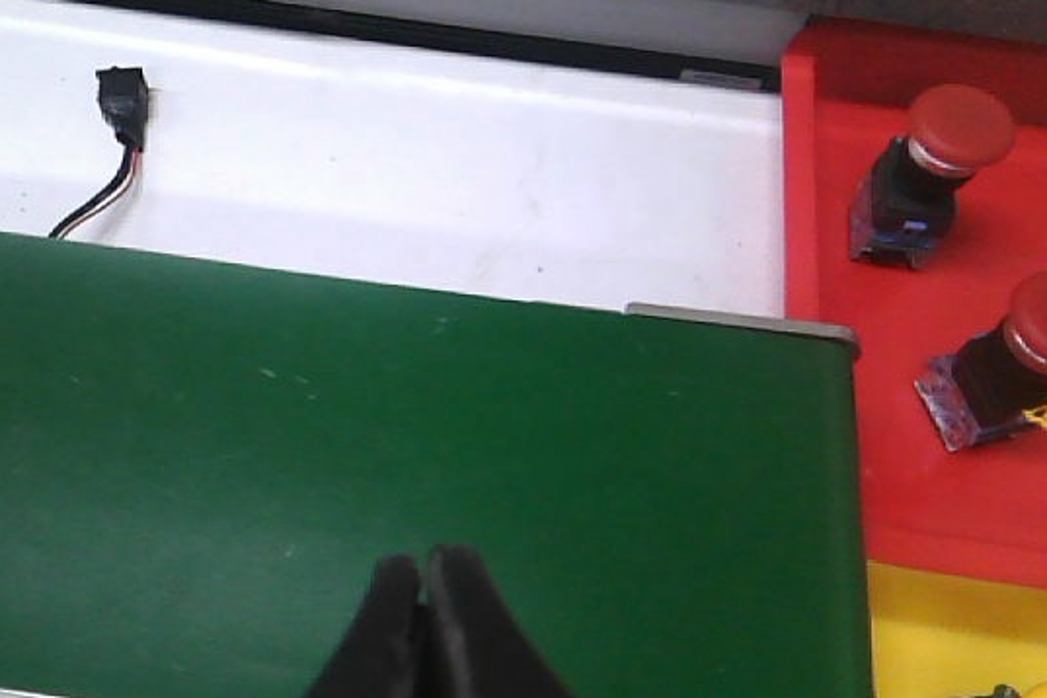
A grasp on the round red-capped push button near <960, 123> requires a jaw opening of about 3.6 cm.
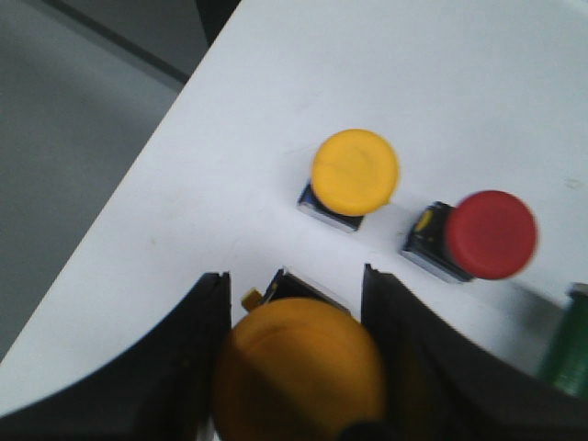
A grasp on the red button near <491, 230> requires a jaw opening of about 3.5 cm.
